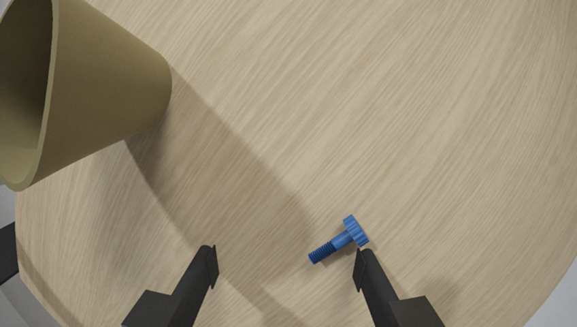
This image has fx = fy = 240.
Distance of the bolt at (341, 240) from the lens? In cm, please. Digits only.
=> 12.6
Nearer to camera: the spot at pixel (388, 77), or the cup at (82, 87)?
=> cup at (82, 87)
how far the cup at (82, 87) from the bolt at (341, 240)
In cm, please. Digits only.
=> 13.5
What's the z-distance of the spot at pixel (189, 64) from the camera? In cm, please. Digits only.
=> 12.1
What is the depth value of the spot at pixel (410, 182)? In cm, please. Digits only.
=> 13.1
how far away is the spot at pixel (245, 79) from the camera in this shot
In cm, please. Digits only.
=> 12.2
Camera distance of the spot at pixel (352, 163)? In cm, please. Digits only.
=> 13.0
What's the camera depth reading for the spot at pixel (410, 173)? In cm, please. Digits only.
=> 13.0
